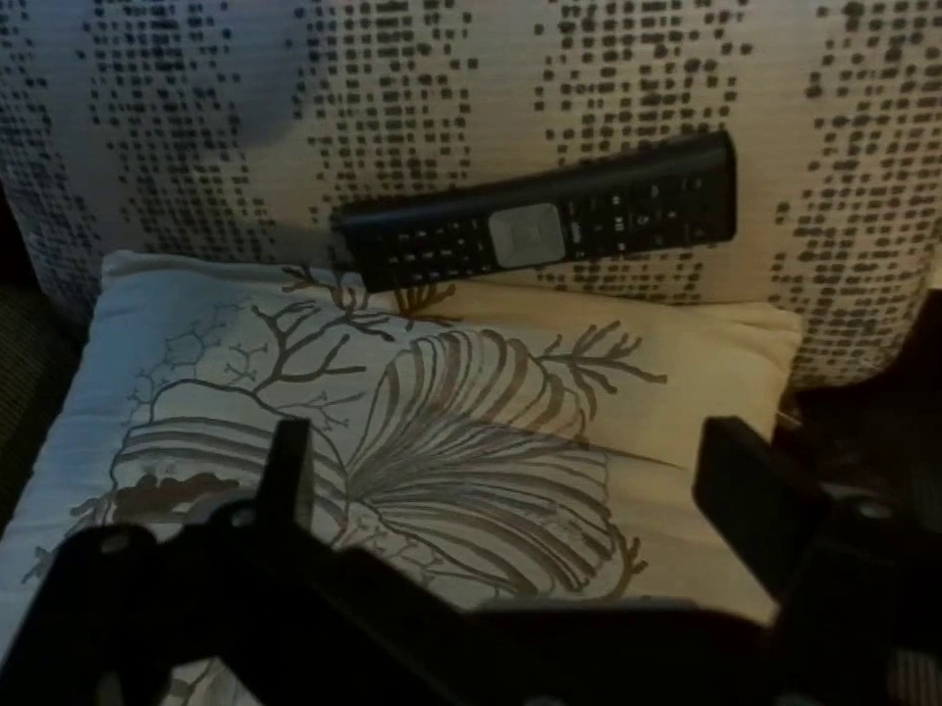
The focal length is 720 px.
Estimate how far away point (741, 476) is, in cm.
14.2
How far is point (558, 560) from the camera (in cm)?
33.2
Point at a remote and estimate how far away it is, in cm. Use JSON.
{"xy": [637, 202], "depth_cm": 33.2}
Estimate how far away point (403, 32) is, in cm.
34.2
